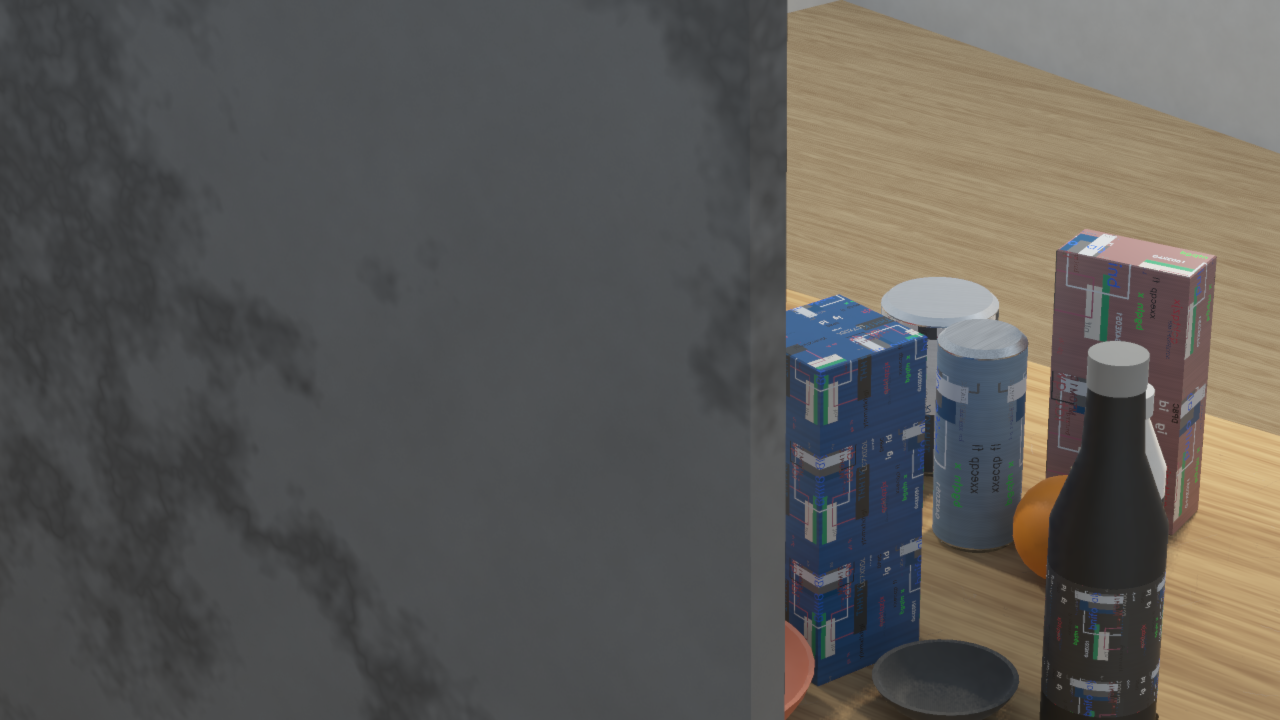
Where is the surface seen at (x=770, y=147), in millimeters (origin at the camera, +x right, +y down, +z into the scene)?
(43, -70, 907)

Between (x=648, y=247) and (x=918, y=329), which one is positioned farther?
(x=918, y=329)

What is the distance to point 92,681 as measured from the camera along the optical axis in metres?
1.269

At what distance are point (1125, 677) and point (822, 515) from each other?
18.4 centimetres

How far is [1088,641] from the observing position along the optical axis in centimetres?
138.9

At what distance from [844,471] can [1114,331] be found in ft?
0.827

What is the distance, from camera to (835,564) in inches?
58.61

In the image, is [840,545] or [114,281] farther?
[840,545]

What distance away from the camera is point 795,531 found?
1491mm

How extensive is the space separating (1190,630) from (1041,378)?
34.5 centimetres

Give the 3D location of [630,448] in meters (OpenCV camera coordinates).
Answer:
(-0.003, 0.032, 0.982)

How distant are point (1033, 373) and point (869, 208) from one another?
7.831 feet

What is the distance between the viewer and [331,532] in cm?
111.3

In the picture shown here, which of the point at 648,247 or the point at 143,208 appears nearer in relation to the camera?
the point at 648,247

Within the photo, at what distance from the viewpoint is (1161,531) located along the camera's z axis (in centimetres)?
137.5

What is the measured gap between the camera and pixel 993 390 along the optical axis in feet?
5.253

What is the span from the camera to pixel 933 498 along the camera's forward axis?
5.444ft
